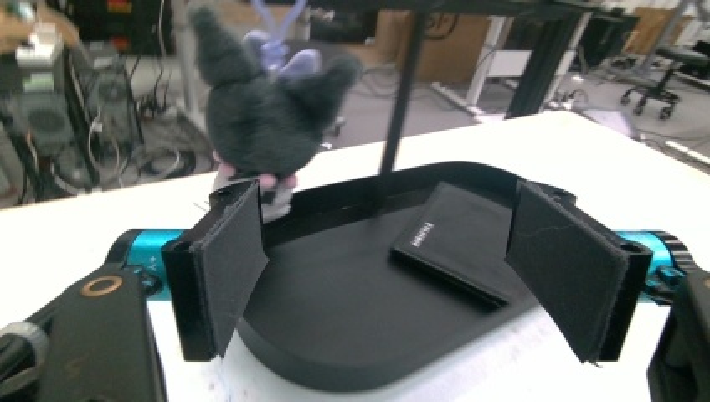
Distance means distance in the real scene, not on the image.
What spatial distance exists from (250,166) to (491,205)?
225mm

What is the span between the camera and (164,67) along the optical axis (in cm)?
200.9

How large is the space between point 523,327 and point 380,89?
2338 millimetres

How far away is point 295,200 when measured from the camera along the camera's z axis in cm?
29.2

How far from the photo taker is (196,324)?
71 millimetres

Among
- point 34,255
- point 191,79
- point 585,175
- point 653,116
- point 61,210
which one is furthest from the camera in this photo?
point 653,116

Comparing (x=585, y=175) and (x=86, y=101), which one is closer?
(x=585, y=175)

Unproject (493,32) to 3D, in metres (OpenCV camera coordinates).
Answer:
(0.810, -0.991, 2.126)

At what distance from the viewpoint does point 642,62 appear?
3.640 metres

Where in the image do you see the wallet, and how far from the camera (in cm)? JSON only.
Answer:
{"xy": [456, 243], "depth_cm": 29.2}

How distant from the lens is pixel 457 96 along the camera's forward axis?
101.04 inches

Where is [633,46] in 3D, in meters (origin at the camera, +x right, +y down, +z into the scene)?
(3.122, -1.740, 4.042)

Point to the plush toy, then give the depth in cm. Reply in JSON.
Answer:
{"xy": [258, 108], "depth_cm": 20.0}

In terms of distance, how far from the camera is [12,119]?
1039 millimetres

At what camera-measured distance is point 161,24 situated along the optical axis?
2.072 m

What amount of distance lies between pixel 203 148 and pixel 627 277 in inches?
64.38

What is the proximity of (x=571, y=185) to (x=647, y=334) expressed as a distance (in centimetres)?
20.4

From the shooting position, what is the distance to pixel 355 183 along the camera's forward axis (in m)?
0.316

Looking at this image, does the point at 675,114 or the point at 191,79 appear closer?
the point at 191,79
